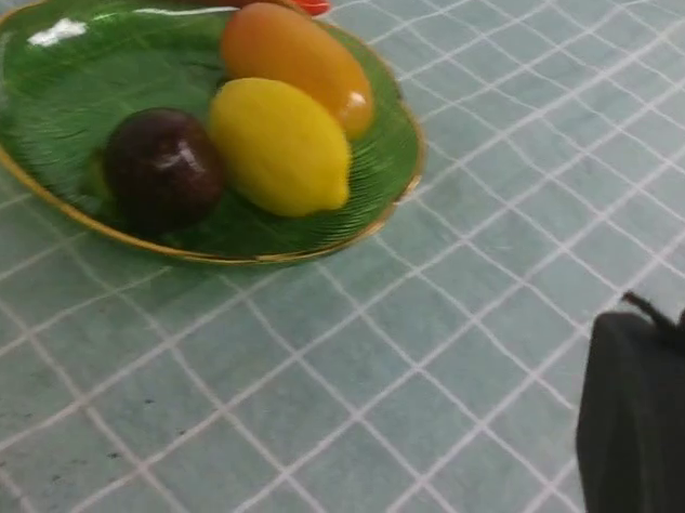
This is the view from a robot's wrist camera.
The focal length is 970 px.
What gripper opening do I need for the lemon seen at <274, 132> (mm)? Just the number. 70
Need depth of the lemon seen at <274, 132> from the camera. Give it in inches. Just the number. 19.7
